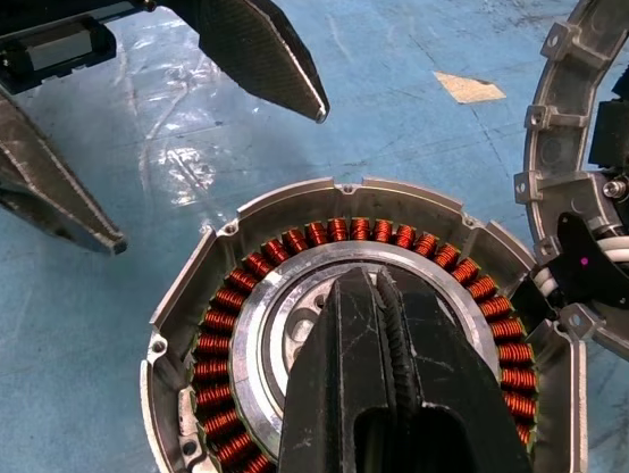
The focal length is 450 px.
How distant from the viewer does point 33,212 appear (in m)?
0.084

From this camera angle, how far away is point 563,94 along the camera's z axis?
10.1cm

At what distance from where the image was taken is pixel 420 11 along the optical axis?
25.0cm

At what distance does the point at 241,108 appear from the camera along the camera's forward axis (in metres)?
0.197

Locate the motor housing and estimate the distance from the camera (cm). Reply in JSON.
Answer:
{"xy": [194, 272], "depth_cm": 10.7}

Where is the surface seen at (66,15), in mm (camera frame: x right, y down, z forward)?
(-68, -61, 122)

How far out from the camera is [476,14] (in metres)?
0.251

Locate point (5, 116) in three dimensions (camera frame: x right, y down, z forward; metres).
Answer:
(-0.054, -0.021, 0.077)

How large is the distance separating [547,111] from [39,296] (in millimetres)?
153

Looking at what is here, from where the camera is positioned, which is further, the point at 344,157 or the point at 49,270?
the point at 344,157

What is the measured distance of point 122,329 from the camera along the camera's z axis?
133 millimetres

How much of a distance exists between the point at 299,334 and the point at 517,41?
213mm

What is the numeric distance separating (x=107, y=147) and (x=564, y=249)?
166mm

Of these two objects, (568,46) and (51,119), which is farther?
(51,119)

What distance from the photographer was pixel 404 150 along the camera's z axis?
0.182 metres

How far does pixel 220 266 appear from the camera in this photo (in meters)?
0.113

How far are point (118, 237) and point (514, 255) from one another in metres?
0.092

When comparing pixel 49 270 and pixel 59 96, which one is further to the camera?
pixel 59 96
